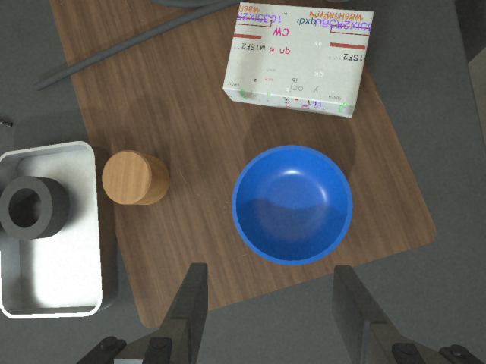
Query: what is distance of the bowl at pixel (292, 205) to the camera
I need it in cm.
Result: 24.3 centimetres
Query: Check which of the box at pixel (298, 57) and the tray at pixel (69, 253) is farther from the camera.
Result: the tray
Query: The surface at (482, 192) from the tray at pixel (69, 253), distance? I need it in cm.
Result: 31.2 centimetres
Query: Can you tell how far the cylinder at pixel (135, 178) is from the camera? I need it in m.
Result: 0.239 metres
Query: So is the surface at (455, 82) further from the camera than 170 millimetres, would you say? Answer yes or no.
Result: yes
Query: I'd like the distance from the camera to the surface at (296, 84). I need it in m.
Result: 0.222 metres
